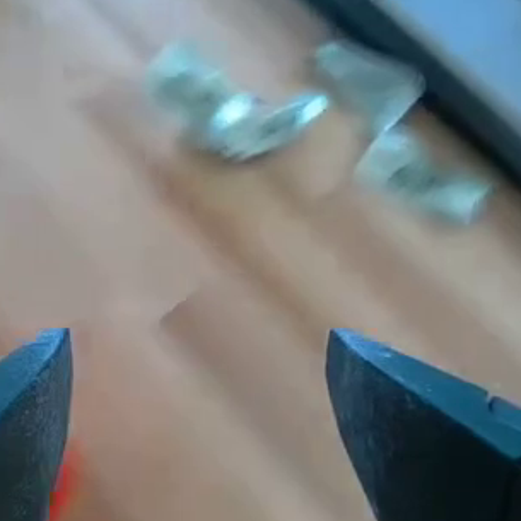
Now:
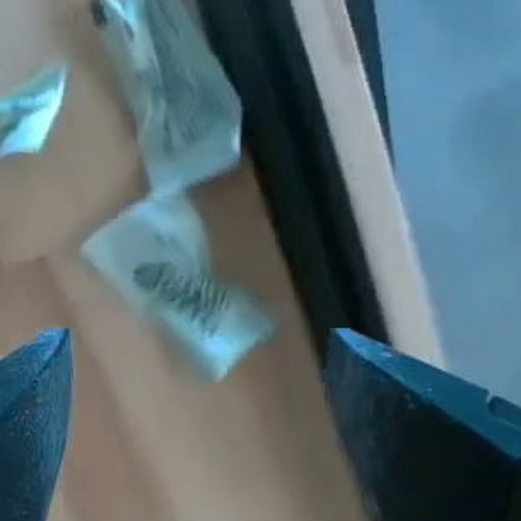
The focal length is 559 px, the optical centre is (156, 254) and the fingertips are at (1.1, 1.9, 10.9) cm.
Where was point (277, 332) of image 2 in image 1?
[489, 189]
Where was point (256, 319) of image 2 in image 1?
[475, 181]
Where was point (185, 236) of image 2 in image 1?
[410, 145]
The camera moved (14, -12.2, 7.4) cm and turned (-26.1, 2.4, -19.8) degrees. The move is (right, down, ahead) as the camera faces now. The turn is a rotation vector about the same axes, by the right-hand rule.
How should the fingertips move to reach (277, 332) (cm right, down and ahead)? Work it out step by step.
Same point in image 1: (489, 189)
Lens distortion: small
Without the rotation = (489, 189) rotated by (26.1, -2.4, 19.8) degrees = (544, 43)
Shift in y = 43 - 332 = -289 px
Pixels from centre = 43 - 254 = -211 px
Depth = (focal length * move down - pixels from centre * move ahead) / shift = (559 * (-12.2) - (-211) * 7.4) / (-289) = (-6819.8 - (-1561.4)) / (-289) = -5258.4 / (-289) = 18.2 cm
Right of the camera = (x - centre x) * depth / focal length = (277 - 156) * 18.2 / 559 = 3.9 cm
Down from the camera = (y - centre y) * depth / focal length = (332 - 254) * 18.2 / 559 = 2.5 cm
From the fingertips = (right, down, depth) - fingertips = (3.9, 2.5, 18.2) - (1.1, 1.9, 10.9) = (2.8, 0.6, 7.3) cm
Between the fingers? no
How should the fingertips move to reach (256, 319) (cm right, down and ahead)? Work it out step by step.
Same point in image 1: (475, 181)
Lens distortion: small
Without the rotation = (475, 181) rotated by (26.1, -2.4, 19.8) degrees = (536, 29)
Shift in y = 29 - 319 = -290 px
Pixels from centre = 29 - 254 = -225 px
Depth = (focal length * move down - pixels from centre * move ahead) / shift = (559 * (-12.2) - (-225) * 7.4) / (-290) = (-6819.8 - (-1665)) / (-290) = -5154.8 / (-290) = 17.8 cm
Right of the camera = (x - centre x) * depth / focal length = (256 - 156) * 17.8 / 559 = 3.2 cm
Down from the camera = (y - centre y) * depth / focal length = (319 - 254) * 17.8 / 559 = 2.1 cm
From the fingertips = (right, down, depth) - fingertips = (3.2, 2.1, 17.8) - (1.1, 1.9, 10.9) = (2.1, 0.2, 6.9) cm
Between the fingers? no
